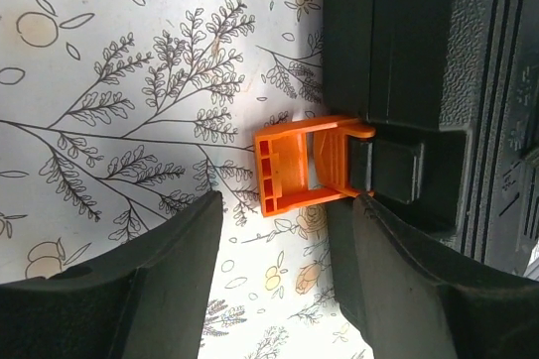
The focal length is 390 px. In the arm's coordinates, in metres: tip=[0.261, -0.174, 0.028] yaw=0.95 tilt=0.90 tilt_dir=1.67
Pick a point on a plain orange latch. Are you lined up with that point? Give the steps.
Plain orange latch: at (283, 142)
Spot straight below the gripper: (264, 188)
Error right in the image ≈ 0.013 m
Error up in the image ≈ 0.017 m
Image right, in the arm's axes = (cos(yaw), sin(yaw)) = (cos(0.95), sin(0.95)) = (0.582, 0.813)
Image up, in the arm's axes = (-sin(yaw), cos(yaw)) = (-0.813, 0.582)
Move = error right × image right + error up × image up = 0.013 × (0.582, 0.813) + 0.017 × (-0.813, 0.582) = (-0.006, 0.020) m
New position = tip + move = (0.261, -0.174) + (-0.006, 0.020) = (0.255, -0.154) m
Length of the move = √((-0.006)² + 0.020²) = 0.021 m
Lined up (within 0.02 m)? 0.021 ≥ 0.02, so no
